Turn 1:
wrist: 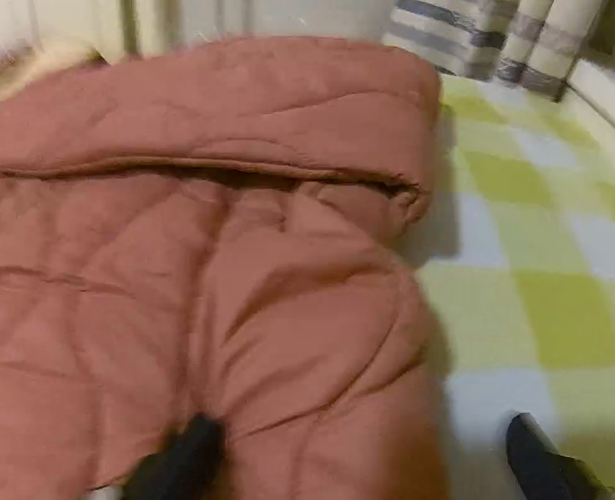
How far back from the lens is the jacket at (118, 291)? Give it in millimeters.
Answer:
The z-distance from the camera to the jacket at (118, 291) is 154 mm.
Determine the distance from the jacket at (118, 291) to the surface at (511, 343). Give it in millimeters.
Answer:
The jacket at (118, 291) and the surface at (511, 343) are 172 mm apart.
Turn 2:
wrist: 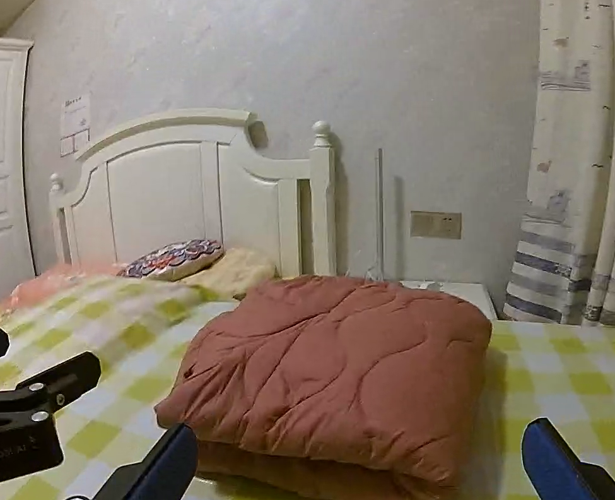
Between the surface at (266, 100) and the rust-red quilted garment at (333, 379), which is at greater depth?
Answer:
Looking at the surface at (266, 100) and the rust-red quilted garment at (333, 379), the one further back is the surface at (266, 100).
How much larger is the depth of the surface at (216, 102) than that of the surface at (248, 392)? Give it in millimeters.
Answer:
Along the depth axis, the surface at (216, 102) lies beyond the surface at (248, 392) by 1204 mm.
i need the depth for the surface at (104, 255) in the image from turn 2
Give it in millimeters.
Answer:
Along the camera's viewing axis, the surface at (104, 255) in the image from turn 2 is 1842 mm out.
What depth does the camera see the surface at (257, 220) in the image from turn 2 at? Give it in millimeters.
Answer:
Seen from the camera, the surface at (257, 220) in the image from turn 2 lies at a depth of 1487 mm.
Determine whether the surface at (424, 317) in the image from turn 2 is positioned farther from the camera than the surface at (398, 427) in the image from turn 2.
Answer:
yes
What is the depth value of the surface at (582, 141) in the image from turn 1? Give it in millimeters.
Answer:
The surface at (582, 141) in the image from turn 1 is at a depth of 307 mm.
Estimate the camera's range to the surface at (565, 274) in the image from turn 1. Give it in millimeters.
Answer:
The scene depth at the surface at (565, 274) in the image from turn 1 is 185 mm.
